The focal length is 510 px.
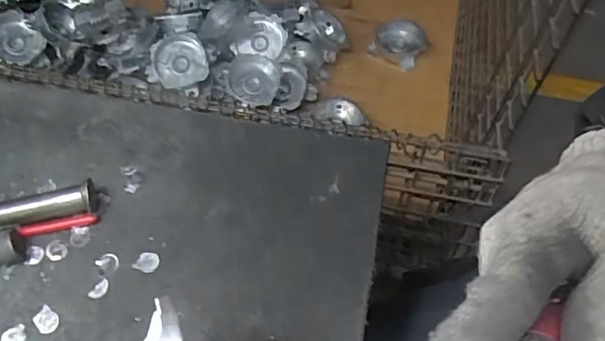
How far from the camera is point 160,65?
120.0cm

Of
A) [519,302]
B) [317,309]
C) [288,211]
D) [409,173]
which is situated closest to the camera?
[519,302]

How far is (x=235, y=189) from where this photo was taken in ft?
1.287

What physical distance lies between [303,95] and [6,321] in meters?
0.962

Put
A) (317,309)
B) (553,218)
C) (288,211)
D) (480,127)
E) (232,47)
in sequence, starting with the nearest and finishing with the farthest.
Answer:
1. (553,218)
2. (317,309)
3. (288,211)
4. (480,127)
5. (232,47)

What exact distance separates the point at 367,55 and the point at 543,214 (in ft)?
3.773

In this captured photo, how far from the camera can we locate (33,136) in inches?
16.55

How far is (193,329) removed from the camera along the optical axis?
0.334m

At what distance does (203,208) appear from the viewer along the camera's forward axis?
15.07 inches

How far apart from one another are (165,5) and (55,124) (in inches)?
37.26

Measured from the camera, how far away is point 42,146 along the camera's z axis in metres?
0.413

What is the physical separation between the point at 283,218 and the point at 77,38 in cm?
100.2

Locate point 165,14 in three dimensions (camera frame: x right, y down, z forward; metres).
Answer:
(-0.353, -0.402, 1.273)

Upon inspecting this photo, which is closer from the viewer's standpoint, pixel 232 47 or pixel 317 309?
pixel 317 309

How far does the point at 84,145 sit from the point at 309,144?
7.37 inches

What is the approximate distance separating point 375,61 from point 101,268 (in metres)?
1.097

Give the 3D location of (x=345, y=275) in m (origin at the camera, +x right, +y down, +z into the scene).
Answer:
(0.029, 0.072, 0.355)

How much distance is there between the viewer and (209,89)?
4.025 feet

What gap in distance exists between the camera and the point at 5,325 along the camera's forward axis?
333 millimetres

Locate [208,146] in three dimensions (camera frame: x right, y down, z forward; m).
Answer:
(-0.078, -0.020, 0.413)

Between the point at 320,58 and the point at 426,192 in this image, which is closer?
the point at 426,192

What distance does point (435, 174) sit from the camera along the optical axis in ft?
2.693

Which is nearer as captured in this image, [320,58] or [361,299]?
[361,299]
